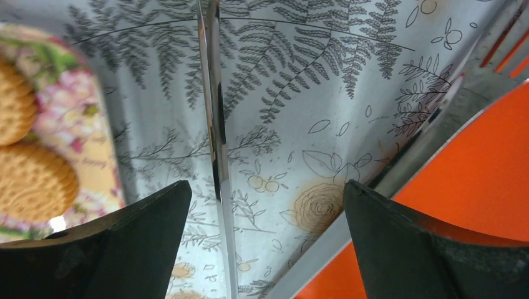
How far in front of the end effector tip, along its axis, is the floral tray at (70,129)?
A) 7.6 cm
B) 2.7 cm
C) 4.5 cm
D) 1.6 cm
D)

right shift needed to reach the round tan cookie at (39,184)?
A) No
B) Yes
A)

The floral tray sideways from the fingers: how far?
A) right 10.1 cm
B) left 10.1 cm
B)

